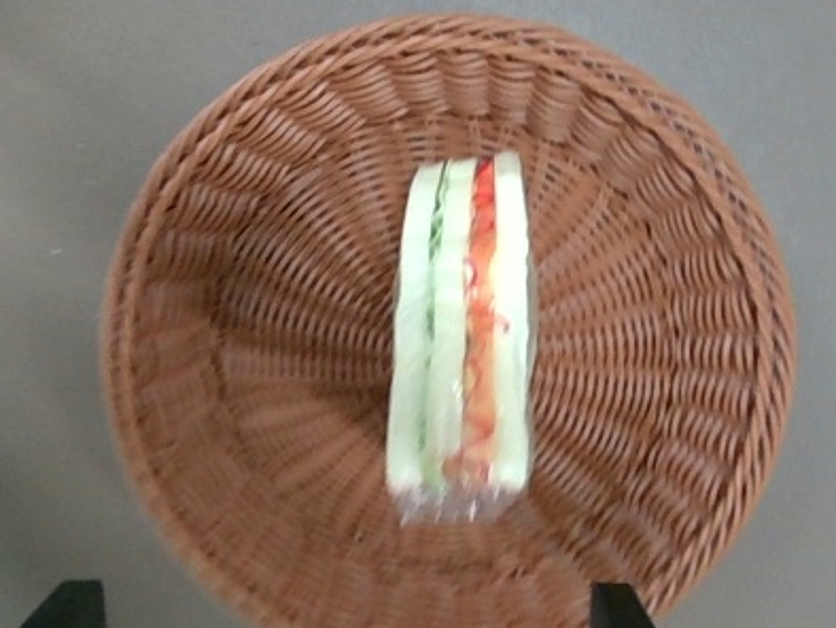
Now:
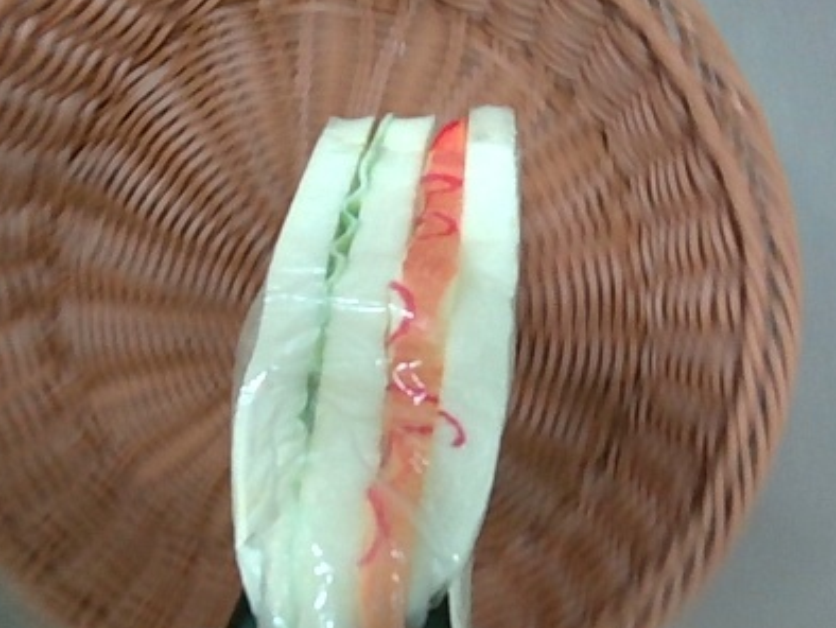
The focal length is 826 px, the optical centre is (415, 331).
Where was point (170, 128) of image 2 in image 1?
[317, 214]
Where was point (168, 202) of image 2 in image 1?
[311, 270]
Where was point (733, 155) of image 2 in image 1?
[750, 255]
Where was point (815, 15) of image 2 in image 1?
[795, 143]
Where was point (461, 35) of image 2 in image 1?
[546, 157]
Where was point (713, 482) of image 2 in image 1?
[734, 479]
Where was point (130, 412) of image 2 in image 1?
[275, 434]
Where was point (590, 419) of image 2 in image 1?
[634, 433]
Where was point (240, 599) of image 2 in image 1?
on the gripper
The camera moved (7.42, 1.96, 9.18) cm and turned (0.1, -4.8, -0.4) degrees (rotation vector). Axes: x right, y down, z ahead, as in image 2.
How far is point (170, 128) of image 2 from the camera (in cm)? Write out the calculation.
Same point in image 1: (317, 214)
Lens distortion: small
Without the rotation = (317, 214) rotated by (-0.1, 4.8, 0.4) degrees = (387, 216)
Disparity in x = 387 - 170 = 217 px
Pixels from centre = 387 - 415 = -28 px
Depth = (focal length * move right - pixels from centre * move ahead) / disparity = (826 * 7.42 - (-28) * 9.18) / 217 = (6128.92 - (-257.04)) / 217 = 6385.96 / 217 = 29.4 cm
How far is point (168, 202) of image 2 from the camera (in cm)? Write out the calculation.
Same point in image 1: (311, 270)
Lens distortion: small
Without the rotation = (311, 270) rotated by (-0.1, 4.8, 0.4) degrees = (381, 271)
Disparity in x = 381 - 168 = 213 px
Pixels from centre = 381 - 415 = -34 px
Depth = (focal length * move right - pixels from centre * move ahead) / disparity = (826 * 7.42 - (-34) * 9.18) / 213 = (6128.92 - (-312.12)) / 213 = 6441.04 / 213 = 30.2 cm
